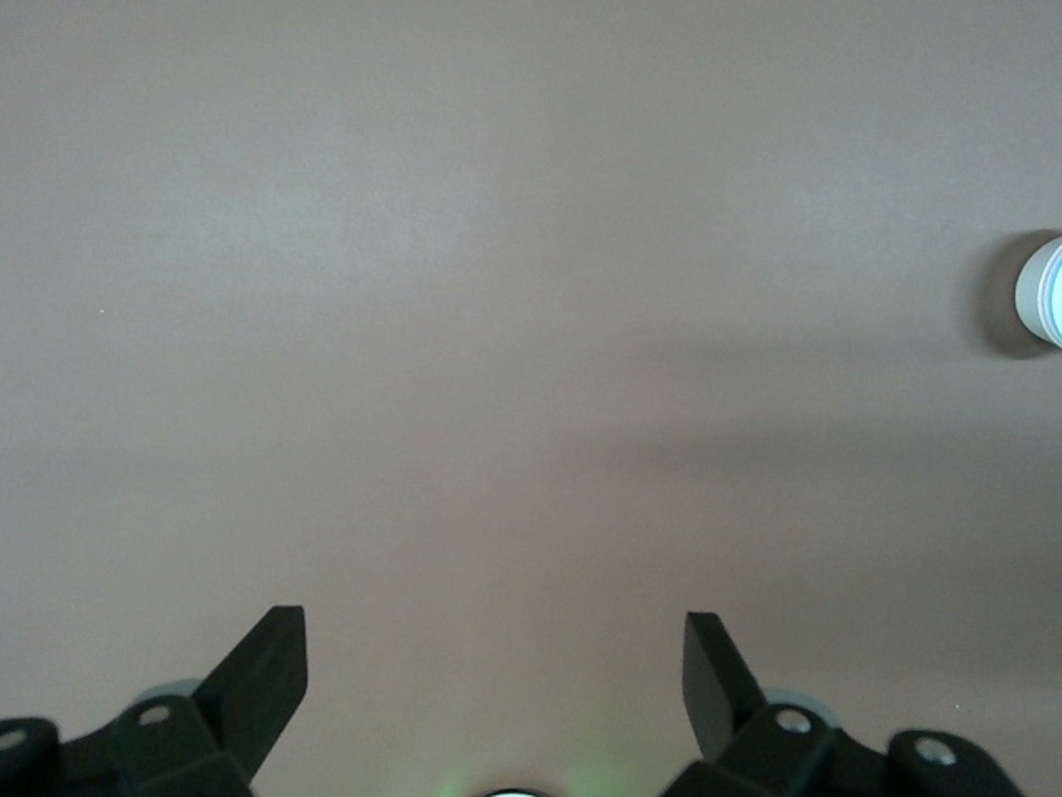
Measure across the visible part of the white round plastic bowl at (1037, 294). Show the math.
True size ~ 7.7 cm
Edges: (1038, 249), (1038, 336)
Size in pixels = 336 - 249 = 87 px
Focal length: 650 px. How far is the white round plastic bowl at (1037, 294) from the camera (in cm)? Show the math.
Distance from the camera = focal length * true size / size in pixels = 650 * 7.7 / 87 = 57.5 cm
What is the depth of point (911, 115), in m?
0.57
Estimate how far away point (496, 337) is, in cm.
60.2
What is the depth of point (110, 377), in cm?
60.8
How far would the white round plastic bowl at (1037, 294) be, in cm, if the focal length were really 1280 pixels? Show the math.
Distance from the camera = focal length * true size / size in pixels = 1280 * 7.7 / 87 = 113.3 cm
